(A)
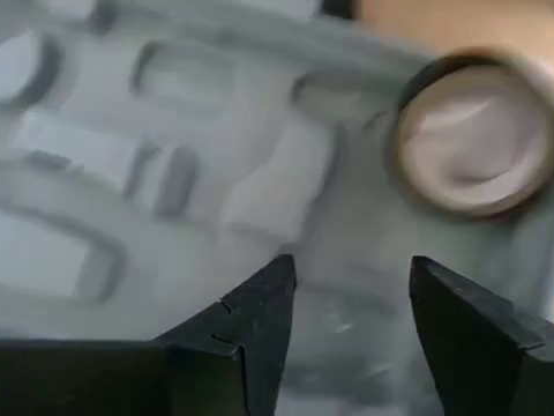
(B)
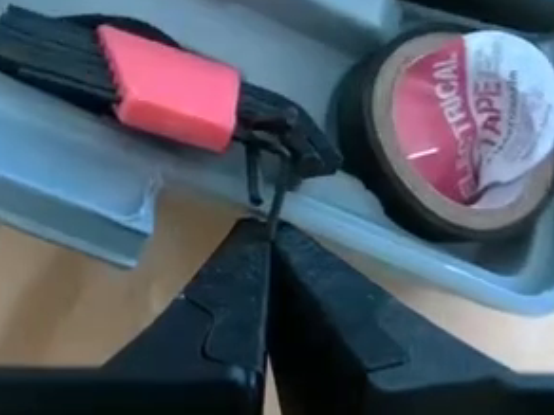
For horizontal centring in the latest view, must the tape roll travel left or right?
left
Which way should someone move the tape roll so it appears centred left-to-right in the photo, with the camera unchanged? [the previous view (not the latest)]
left
